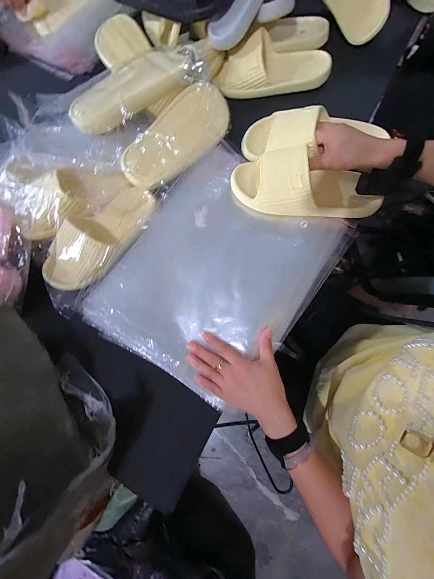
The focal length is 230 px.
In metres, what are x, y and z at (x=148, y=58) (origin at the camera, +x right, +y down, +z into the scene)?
(-0.131, -0.442, 0.430)

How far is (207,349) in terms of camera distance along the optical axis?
14.43 inches

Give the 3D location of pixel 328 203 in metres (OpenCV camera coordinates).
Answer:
(0.207, -0.160, 0.417)

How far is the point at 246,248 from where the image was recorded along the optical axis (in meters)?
0.395

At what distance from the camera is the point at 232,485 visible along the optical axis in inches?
39.55

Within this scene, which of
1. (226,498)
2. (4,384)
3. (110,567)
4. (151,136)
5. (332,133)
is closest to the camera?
(4,384)

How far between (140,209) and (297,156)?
28.8 centimetres

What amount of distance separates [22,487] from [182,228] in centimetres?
37.5

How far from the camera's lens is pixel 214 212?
16.55 inches

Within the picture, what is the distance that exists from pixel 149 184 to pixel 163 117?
0.122 meters

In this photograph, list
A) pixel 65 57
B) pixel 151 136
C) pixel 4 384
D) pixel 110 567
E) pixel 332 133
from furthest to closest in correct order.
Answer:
pixel 110 567 > pixel 65 57 > pixel 151 136 > pixel 332 133 > pixel 4 384

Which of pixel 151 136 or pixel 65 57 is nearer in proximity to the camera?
pixel 151 136

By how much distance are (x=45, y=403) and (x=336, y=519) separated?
0.425 metres

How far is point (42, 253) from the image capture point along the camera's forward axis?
442 millimetres

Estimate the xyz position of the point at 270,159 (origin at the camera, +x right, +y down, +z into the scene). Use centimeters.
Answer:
(9.3, -22.5, 38.9)

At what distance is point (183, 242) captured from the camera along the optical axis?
0.396 meters

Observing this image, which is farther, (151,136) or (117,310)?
(151,136)

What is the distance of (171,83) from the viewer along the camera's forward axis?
0.418 m

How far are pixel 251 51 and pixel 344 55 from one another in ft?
0.746

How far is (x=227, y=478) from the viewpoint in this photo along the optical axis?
1007mm

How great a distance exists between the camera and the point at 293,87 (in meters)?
0.478

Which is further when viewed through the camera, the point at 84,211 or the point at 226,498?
the point at 226,498

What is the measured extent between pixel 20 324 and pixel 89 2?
2.748 ft
